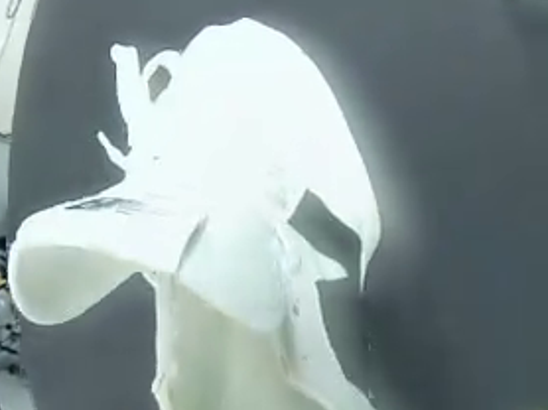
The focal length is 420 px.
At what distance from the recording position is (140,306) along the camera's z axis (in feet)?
0.81

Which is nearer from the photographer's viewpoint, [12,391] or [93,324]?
[93,324]

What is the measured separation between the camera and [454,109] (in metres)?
0.23

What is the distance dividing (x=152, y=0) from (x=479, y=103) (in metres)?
0.25

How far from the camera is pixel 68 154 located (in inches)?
10.84

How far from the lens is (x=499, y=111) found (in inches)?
9.06

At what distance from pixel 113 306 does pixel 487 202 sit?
0.24m

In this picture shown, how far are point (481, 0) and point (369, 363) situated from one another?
25.7 cm

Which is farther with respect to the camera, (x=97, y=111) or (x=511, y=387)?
(x=97, y=111)

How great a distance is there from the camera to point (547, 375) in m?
0.20

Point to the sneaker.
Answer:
(249,332)

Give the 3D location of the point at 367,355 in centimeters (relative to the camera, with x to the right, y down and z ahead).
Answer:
(5.2, 8.5, 22.0)

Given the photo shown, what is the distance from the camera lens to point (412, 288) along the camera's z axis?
222 millimetres

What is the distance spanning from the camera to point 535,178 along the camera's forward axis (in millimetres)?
220

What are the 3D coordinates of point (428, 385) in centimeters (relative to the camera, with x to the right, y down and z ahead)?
(8.7, 10.3, 21.1)

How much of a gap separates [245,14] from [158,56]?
0.214ft

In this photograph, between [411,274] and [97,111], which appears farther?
[97,111]

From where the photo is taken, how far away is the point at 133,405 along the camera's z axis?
239 mm
